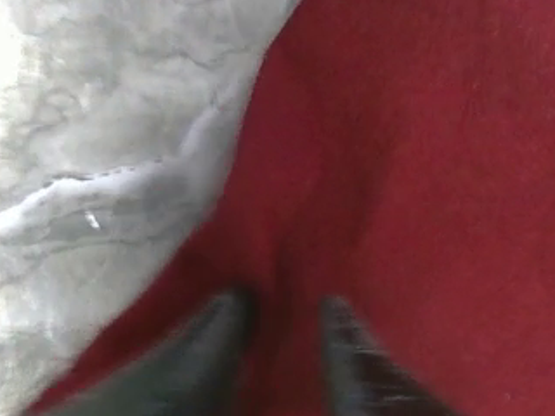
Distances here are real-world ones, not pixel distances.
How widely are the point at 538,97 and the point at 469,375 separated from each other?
71 mm

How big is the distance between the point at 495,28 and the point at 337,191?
51 mm

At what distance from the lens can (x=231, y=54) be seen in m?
0.139

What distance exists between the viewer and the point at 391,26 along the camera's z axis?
0.144m

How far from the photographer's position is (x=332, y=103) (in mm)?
146

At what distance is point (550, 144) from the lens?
0.529 ft

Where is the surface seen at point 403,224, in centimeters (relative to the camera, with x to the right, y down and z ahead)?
(2.9, 0.4, 15.5)

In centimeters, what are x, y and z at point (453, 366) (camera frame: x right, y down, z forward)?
(4.5, 4.0, 16.9)

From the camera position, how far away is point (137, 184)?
141mm

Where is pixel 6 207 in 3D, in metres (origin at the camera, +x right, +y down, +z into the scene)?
(-0.053, 0.000, 0.136)

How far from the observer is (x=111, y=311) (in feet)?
0.480

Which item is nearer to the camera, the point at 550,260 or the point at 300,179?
the point at 300,179

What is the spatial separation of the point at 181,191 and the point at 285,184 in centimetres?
2.2

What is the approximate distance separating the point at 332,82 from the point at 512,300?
7.4 centimetres

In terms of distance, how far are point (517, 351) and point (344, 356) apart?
88 mm

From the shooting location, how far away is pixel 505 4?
15.0 centimetres

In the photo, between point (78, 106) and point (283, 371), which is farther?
point (283, 371)

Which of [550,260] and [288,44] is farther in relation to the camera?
[550,260]

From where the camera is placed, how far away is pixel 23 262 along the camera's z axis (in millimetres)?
139

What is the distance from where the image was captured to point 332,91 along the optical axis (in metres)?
0.145
